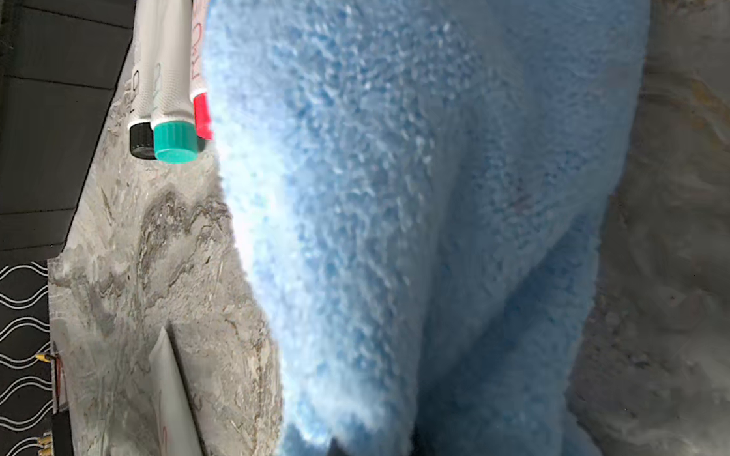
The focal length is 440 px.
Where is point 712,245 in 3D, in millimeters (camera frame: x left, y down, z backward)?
(-95, 4, -117)

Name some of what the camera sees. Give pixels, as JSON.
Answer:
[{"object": "blue cloth", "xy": [416, 135]}]

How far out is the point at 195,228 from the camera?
1.094ft

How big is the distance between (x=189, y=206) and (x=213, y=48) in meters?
0.280

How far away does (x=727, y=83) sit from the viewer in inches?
4.32

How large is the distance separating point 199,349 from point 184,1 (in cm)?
23.7

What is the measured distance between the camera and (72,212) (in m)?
0.562

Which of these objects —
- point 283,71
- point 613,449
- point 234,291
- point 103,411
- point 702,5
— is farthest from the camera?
point 103,411

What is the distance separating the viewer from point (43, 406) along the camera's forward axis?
2.380 feet

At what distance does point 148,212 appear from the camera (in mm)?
398

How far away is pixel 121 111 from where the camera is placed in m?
0.434

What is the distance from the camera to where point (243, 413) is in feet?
0.966

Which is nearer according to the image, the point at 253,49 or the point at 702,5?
the point at 253,49

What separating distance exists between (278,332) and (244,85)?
43mm

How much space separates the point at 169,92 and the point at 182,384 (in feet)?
0.688

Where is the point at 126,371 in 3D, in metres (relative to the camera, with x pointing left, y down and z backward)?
(0.234, 0.129, -0.456)

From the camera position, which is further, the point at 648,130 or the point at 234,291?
the point at 234,291

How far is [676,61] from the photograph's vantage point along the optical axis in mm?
117
